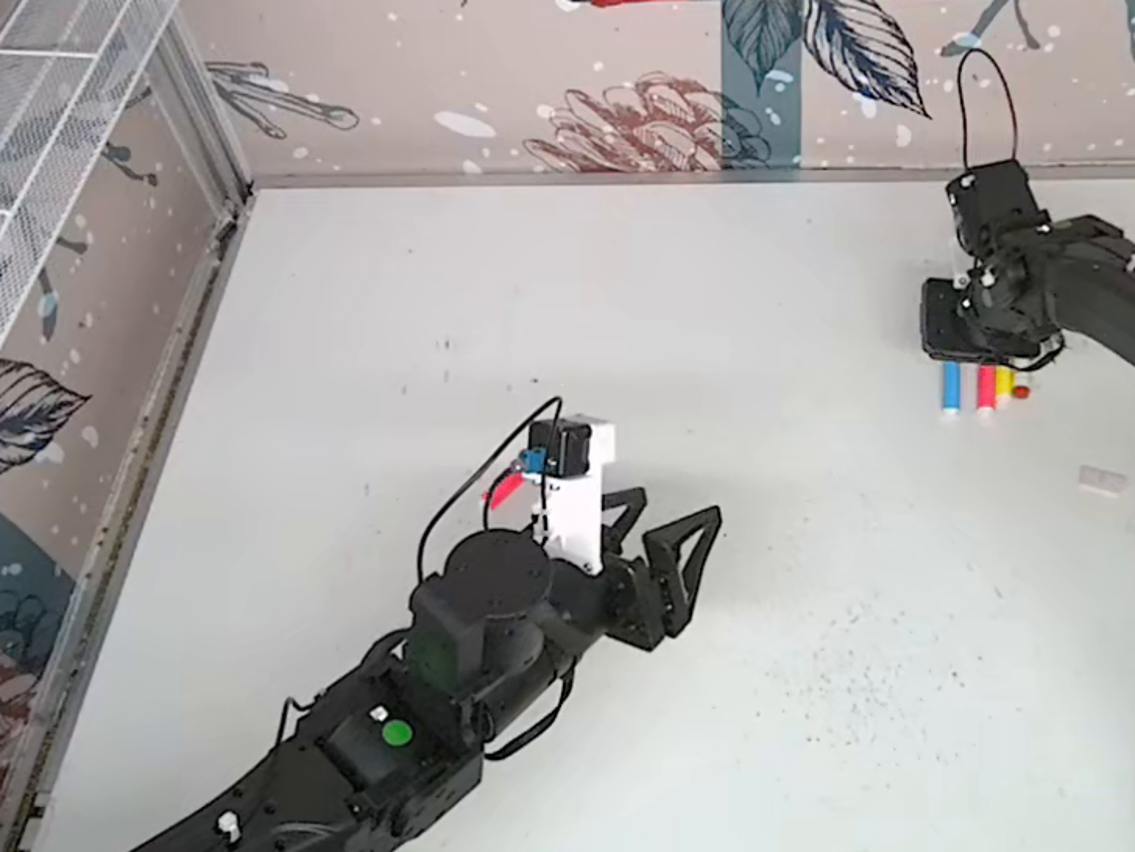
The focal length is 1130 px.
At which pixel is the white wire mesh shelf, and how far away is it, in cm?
(14, 122), 84.8 cm
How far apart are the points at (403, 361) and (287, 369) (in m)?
0.107
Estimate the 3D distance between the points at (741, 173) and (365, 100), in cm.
41.3
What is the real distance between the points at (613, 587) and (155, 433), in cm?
62.7
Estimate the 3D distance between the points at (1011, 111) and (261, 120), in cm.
78.0
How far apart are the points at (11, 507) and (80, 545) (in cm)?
11.3
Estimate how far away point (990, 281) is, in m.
0.816
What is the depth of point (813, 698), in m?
0.880
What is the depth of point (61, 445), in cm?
97.7
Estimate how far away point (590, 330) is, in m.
1.112
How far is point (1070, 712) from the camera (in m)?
0.867
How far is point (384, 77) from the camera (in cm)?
117.5
